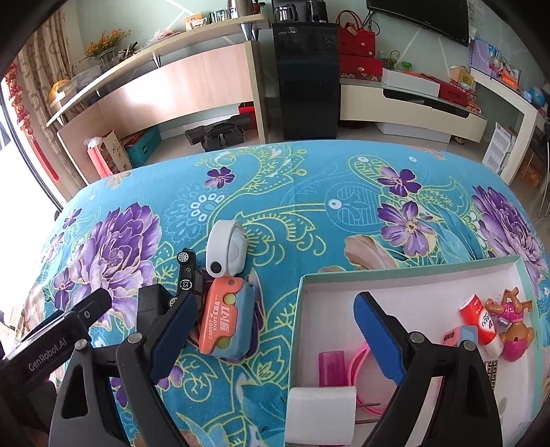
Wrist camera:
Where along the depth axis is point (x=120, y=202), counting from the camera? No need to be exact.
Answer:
about 0.29 m
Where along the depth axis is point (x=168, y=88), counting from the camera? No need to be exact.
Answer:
about 0.96 m
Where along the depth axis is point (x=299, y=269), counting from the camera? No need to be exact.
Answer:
about 0.19 m
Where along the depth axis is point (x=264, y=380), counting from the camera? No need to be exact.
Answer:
about 0.14 m
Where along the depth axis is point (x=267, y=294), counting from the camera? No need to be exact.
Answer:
about 0.18 m
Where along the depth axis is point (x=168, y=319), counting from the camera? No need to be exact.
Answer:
about 0.08 m
